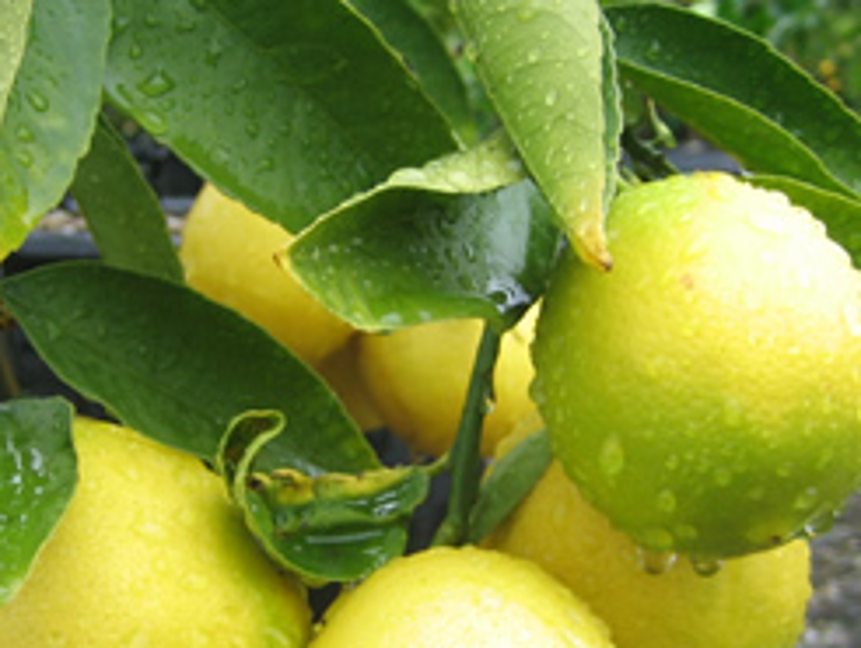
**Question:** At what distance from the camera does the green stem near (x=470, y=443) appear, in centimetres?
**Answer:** 48.1 centimetres.

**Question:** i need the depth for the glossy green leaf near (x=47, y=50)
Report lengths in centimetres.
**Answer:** 44.5 centimetres.

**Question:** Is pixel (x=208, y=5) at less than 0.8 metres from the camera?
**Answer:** Yep.

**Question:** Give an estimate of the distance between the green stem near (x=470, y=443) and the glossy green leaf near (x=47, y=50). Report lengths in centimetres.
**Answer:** 11.1 centimetres.

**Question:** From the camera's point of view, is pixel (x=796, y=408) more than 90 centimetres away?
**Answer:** Nope.

